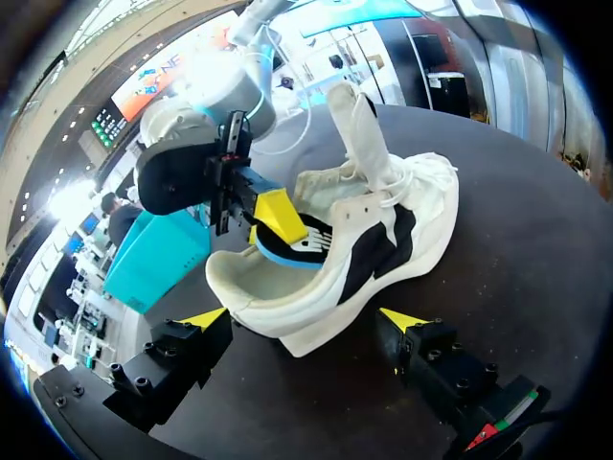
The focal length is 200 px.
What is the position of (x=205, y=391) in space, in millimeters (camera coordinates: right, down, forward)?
(-133, 210, 186)

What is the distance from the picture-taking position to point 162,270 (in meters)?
0.36

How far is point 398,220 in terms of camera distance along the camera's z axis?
0.15 meters

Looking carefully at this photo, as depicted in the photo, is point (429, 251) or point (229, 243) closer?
point (429, 251)

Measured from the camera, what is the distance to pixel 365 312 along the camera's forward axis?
183 millimetres

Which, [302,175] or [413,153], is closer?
[302,175]

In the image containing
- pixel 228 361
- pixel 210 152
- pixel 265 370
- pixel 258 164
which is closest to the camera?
pixel 210 152

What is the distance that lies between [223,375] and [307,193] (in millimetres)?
239

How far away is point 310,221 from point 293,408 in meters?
0.18

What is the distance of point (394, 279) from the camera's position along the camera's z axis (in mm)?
165

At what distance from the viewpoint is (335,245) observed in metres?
0.12

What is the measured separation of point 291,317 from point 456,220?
210 millimetres

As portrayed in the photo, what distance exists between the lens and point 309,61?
3.15 m

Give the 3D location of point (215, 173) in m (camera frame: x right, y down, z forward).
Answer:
(-0.079, -0.054, 0.162)

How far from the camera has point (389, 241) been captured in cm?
14.5

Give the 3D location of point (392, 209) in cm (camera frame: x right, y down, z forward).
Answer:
(6.6, -1.9, 14.3)

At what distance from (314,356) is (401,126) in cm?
47.7

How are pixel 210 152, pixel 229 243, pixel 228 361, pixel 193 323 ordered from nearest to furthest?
pixel 193 323 → pixel 210 152 → pixel 228 361 → pixel 229 243

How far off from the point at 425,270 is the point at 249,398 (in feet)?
0.75

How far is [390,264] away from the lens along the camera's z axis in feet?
0.50

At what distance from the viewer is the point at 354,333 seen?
0.570 feet

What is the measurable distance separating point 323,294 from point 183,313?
0.32 m

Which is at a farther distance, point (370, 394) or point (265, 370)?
point (265, 370)
